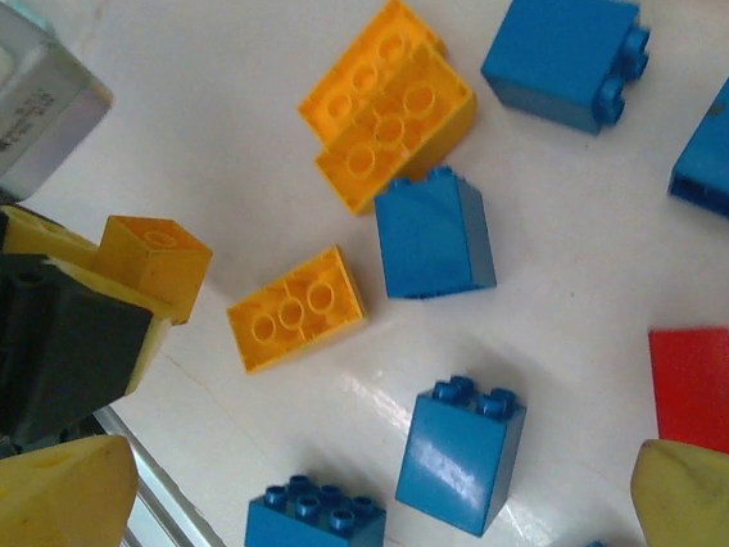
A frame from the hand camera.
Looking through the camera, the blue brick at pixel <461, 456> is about 162 millimeters away.
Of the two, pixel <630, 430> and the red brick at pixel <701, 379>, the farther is pixel <630, 430>.
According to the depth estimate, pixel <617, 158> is 173 millimeters from the camera.
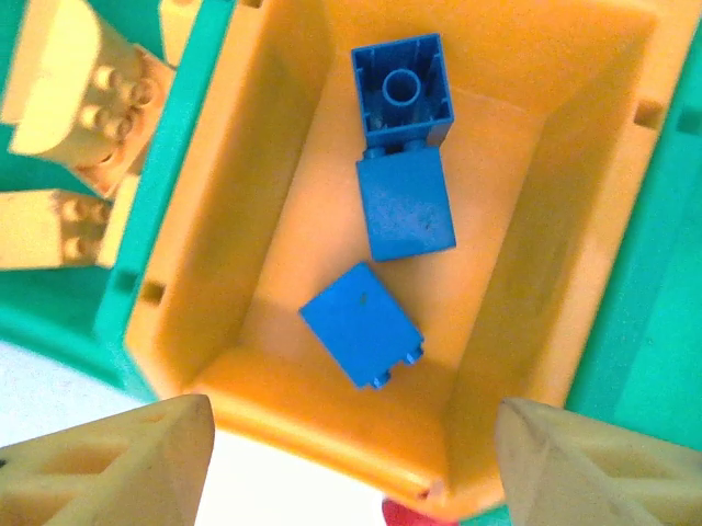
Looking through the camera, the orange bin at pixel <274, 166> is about 167 millimeters away.
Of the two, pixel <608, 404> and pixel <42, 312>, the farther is pixel <42, 312>.
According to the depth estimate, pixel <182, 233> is 122 millimeters from the camera.
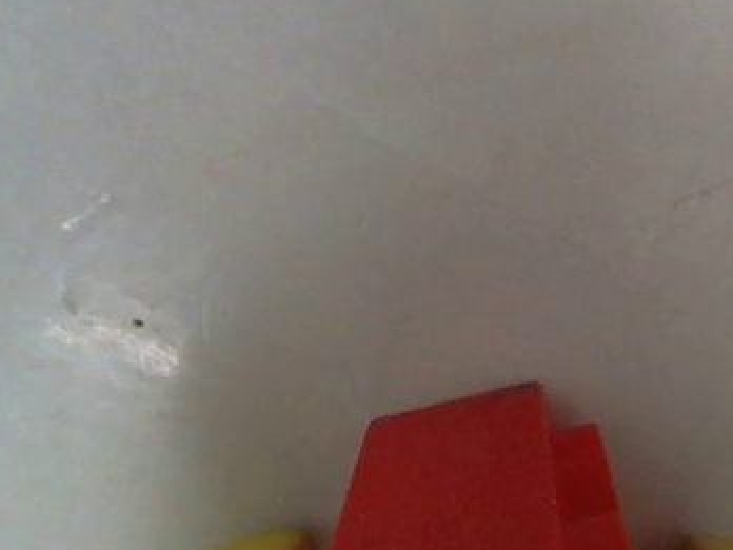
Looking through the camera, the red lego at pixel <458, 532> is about 62 millimeters away.
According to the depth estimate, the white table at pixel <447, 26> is 76 millimeters from the camera.
